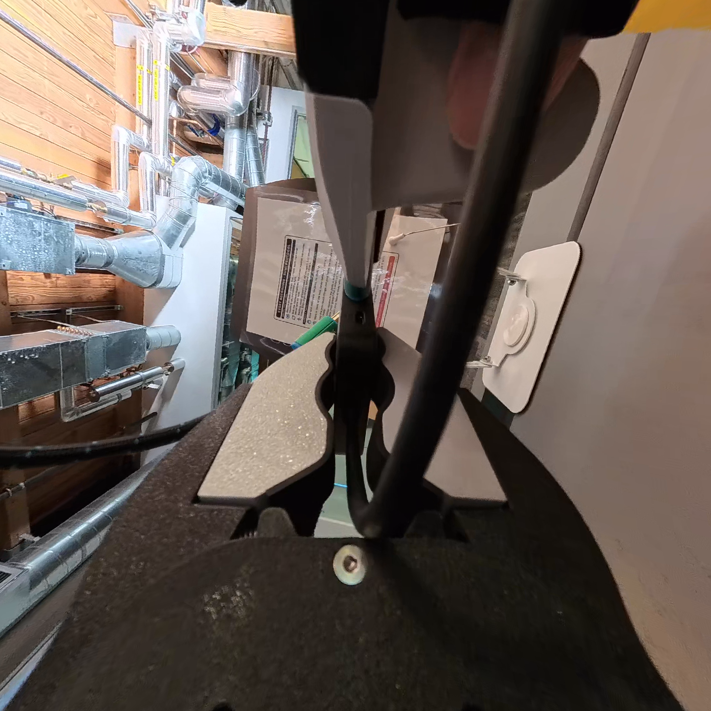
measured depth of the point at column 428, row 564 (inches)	2.0
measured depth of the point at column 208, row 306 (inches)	112.0
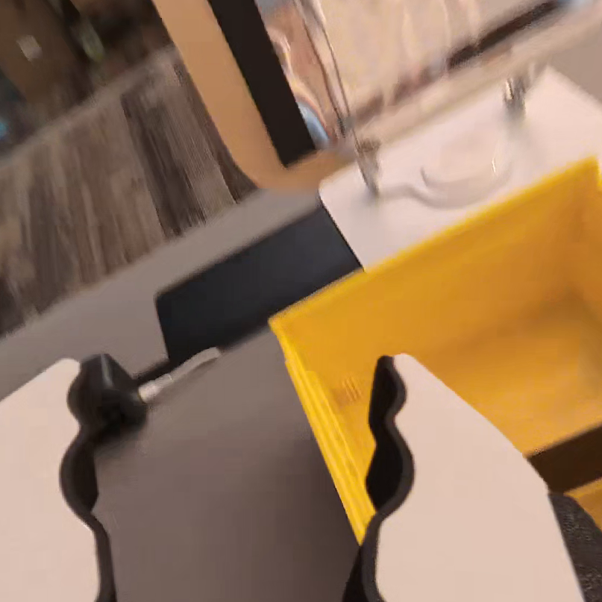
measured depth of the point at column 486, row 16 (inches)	15.9
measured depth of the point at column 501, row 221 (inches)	15.4
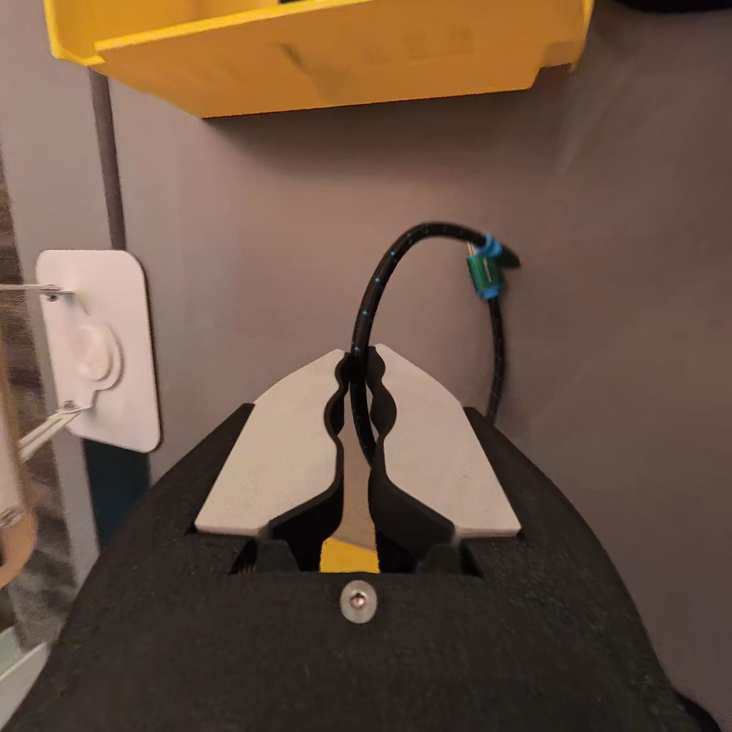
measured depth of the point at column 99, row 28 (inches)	8.4
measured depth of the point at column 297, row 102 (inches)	9.6
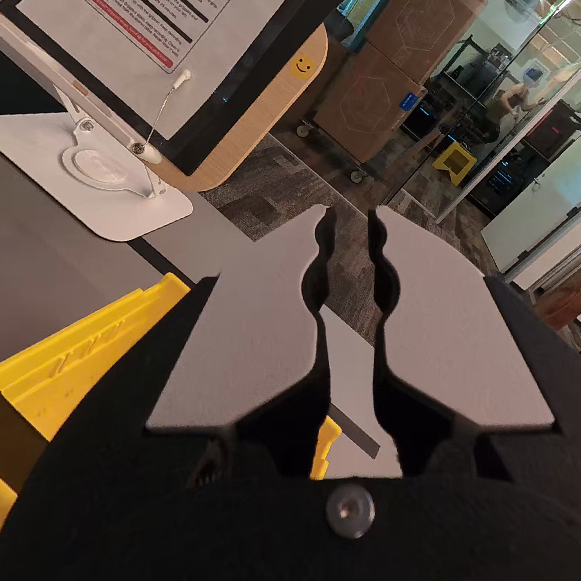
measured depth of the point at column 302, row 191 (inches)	101.9
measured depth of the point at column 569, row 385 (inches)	2.6
